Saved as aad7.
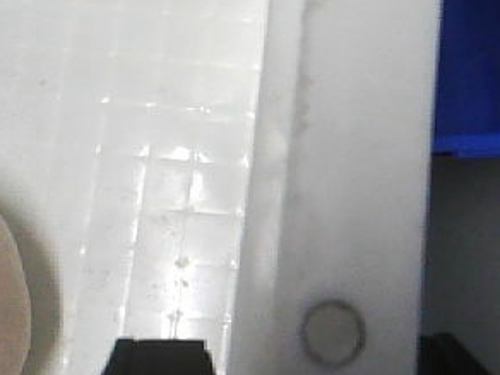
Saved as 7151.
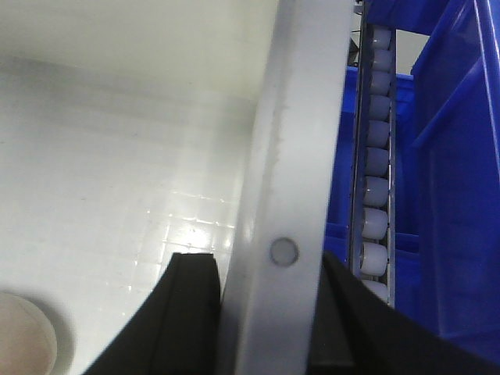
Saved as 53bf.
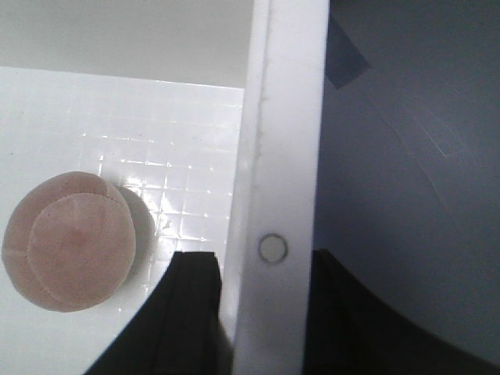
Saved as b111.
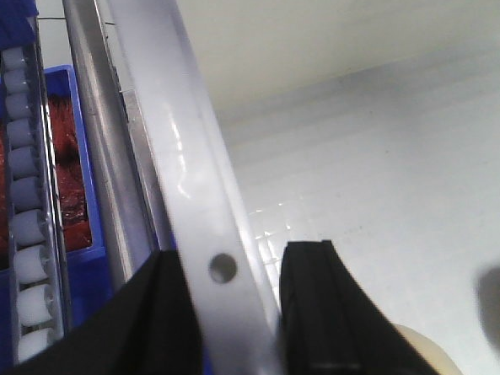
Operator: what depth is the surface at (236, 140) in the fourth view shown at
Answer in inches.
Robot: 13.0 in
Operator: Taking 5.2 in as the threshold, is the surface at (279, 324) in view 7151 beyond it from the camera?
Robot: No
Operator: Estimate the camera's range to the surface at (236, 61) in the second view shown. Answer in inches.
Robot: 10.8 in
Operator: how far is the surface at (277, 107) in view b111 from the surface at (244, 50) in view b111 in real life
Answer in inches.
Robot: 3.3 in
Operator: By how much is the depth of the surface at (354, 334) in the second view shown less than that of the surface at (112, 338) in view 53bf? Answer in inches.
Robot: 8.2 in
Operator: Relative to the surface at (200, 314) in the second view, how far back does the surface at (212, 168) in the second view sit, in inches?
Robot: 9.2 in
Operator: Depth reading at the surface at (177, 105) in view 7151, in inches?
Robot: 13.0 in
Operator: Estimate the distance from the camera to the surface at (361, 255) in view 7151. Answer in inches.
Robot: 14.1 in
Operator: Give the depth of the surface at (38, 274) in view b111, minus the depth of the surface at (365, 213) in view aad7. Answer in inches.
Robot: 10.9 in
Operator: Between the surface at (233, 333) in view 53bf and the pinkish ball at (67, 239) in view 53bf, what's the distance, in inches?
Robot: 9.4 in
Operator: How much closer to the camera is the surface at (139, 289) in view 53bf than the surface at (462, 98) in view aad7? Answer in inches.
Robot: 26.4 in
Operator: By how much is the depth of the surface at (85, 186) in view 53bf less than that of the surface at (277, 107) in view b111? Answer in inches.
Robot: 2.1 in
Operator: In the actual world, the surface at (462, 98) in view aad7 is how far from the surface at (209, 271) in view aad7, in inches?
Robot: 28.3 in
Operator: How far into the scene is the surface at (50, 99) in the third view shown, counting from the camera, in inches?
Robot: 13.0 in
